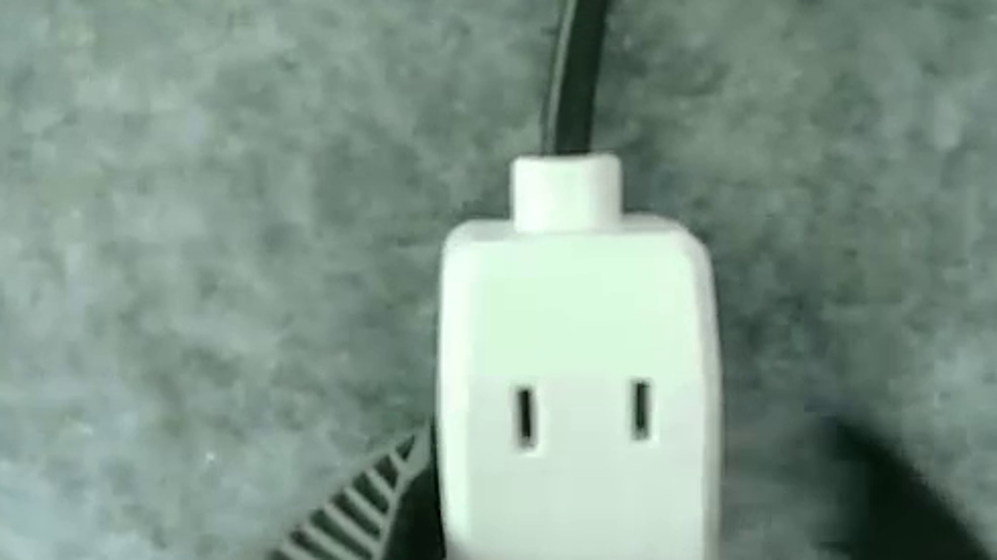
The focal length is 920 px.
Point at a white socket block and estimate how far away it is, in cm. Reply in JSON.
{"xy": [577, 408], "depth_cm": 9.3}
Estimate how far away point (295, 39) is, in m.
0.103
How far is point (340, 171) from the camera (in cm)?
10.9
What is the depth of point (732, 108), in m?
0.109
